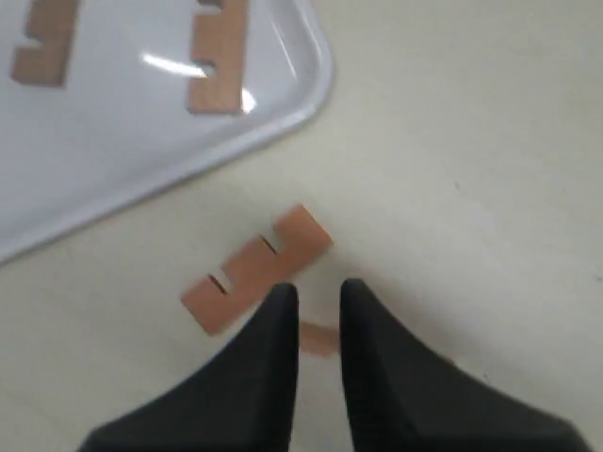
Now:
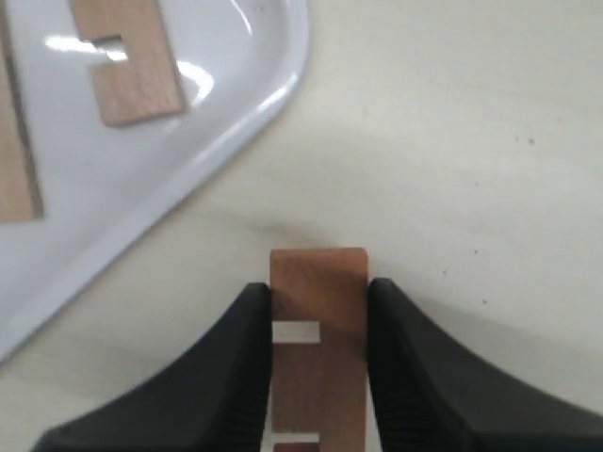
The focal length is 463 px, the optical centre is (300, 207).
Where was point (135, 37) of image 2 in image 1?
[223, 64]
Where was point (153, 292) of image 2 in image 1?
[184, 225]
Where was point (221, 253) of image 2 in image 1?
[235, 212]
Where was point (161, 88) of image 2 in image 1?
[228, 96]
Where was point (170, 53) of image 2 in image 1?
[241, 78]
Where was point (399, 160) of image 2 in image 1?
[367, 180]
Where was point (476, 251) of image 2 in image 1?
[404, 255]
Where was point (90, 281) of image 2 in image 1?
[148, 205]
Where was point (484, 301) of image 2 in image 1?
[402, 292]
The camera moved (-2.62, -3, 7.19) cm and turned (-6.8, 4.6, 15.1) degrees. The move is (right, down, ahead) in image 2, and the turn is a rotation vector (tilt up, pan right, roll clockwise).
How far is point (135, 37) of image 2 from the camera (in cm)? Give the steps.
In image 1: (223, 64)
Lens distortion: small
Without the rotation = (223, 64) rotated by (6.8, -4.6, -15.1) degrees = (136, 30)
Parallax in y = 30 - 37 = -7 px, too small to triangulate
Depth ≈ 14.5 cm
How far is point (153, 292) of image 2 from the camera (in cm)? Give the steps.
In image 1: (184, 225)
Lens distortion: small
Without the rotation = (184, 225) rotated by (6.8, -4.6, -15.1) degrees = (146, 206)
Parallax in y = 206 - 292 = -86 px
Pixels from centre = 206 - 207 = -1 px
Depth = (focal length · move down - pixels from centre · move ahead) / parallax = (463 · (-3) - (-1) · 7.19) / (-86) = (-1389 - (-7.19)) / (-86) = -1381.81 / (-86) = 16.1 cm
